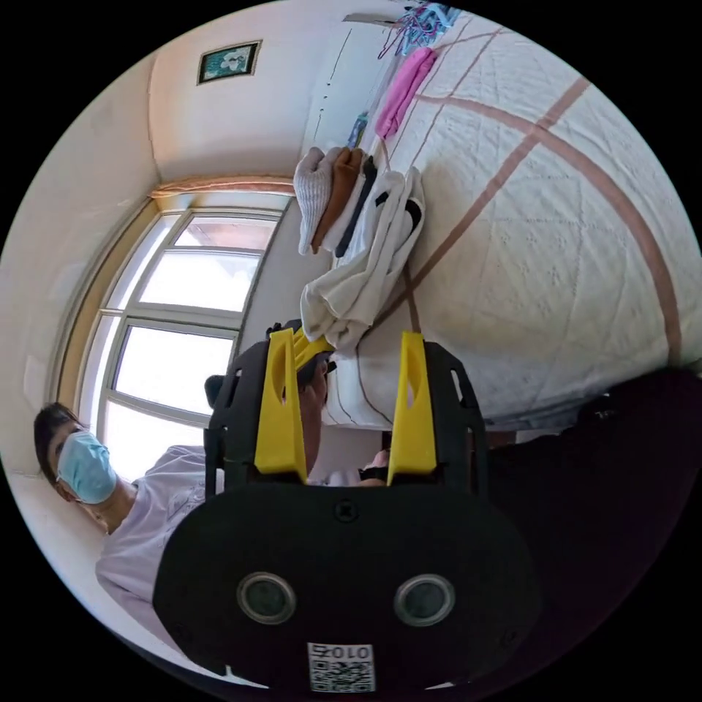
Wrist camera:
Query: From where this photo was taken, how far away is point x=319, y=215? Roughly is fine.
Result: Approximately 56 cm.
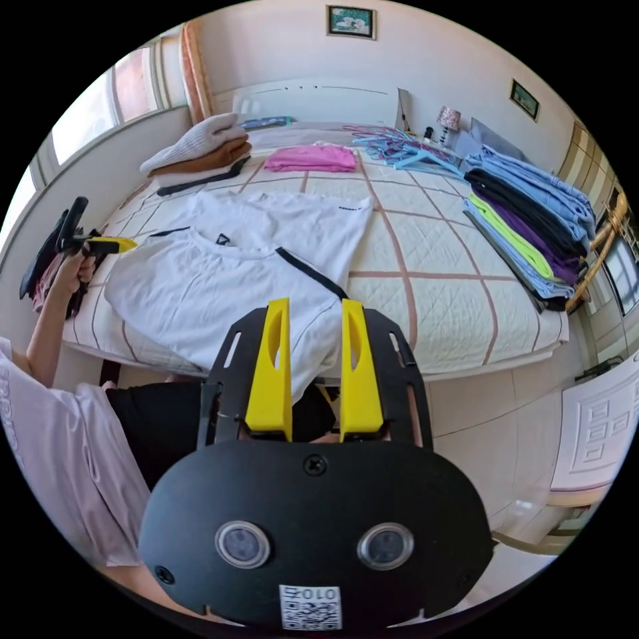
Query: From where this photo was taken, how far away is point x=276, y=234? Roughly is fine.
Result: Approximately 32 cm.
